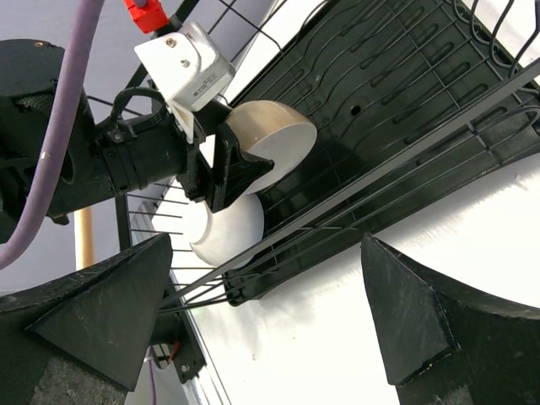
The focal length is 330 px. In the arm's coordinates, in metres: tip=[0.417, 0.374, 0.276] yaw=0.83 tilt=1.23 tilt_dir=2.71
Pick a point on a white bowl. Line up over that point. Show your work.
White bowl: pixel (218, 236)
Going straight down, the gripper lands at: (434, 263)
Offset right in the picture ≈ -0.214 m
Offset up in the picture ≈ 0.036 m
Picture right, in the arm's axes = (cos(yaw), sin(yaw)) = (cos(0.83), sin(0.83)) = (0.675, 0.738)
Picture up, in the arm's axes = (-sin(yaw), cos(yaw)) = (-0.738, 0.675)
Move = offset right × picture right + offset up × picture up = -0.214 × (0.675, 0.738) + 0.036 × (-0.738, 0.675) = (-0.171, -0.134) m
Goal = tip + move = (0.417, 0.374) + (-0.171, -0.134) = (0.246, 0.240) m
Length of the move = √((-0.171)² + (-0.134)²) = 0.217 m
Lined up to begin with (within 0.02 m)? 0.217 ≥ 0.02, so no
